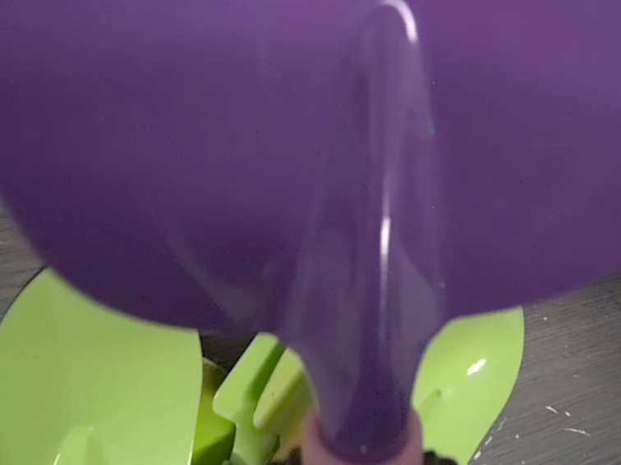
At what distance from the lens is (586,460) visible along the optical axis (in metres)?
0.319

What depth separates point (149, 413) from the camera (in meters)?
0.202

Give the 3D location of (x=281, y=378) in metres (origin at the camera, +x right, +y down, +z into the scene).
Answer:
(-0.010, 0.052, 0.219)

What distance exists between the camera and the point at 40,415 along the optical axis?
19.5cm

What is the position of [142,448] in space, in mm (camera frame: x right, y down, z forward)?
(-57, 69, 202)

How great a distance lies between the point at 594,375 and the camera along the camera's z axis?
0.310 meters

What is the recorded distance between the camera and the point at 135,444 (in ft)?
0.660

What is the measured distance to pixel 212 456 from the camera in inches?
8.90

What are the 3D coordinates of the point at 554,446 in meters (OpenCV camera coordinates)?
(0.136, 0.110, 0.307)

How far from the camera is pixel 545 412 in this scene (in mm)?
301

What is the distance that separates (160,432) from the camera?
0.204 meters

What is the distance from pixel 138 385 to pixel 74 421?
0.022m

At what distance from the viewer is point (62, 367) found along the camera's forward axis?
19.7 cm
